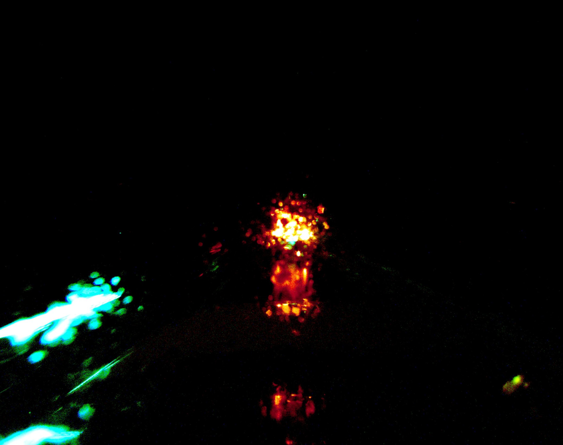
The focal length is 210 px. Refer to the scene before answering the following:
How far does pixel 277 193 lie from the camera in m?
62.5

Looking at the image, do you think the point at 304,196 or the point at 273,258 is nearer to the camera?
the point at 273,258

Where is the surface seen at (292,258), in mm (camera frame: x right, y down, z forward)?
(345, 1854, 10602)

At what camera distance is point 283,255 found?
10.4 meters

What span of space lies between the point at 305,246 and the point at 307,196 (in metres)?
51.1

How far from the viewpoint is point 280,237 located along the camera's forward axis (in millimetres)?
10740

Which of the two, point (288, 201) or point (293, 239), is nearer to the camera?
point (293, 239)

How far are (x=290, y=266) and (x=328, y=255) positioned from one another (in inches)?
89.5

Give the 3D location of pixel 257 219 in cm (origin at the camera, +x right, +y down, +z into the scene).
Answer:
(-827, -61, 6251)

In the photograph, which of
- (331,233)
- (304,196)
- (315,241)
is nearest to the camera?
(315,241)

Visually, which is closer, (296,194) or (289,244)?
(289,244)

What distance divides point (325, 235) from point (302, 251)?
34.1 feet

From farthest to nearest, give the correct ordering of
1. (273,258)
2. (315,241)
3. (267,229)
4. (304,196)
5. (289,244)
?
(304,196), (267,229), (315,241), (289,244), (273,258)

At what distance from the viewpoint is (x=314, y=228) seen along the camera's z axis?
38293mm

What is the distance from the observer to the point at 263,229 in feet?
156

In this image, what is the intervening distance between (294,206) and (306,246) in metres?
51.0

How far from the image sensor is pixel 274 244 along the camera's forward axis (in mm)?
10729

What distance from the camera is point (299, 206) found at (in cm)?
6120

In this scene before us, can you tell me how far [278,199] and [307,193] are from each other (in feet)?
29.0

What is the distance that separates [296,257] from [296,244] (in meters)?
0.61

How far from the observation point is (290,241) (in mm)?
10665

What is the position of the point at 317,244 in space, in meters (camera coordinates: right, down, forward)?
(2.05, 1.49, 13.36)

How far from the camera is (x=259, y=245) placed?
14587 millimetres
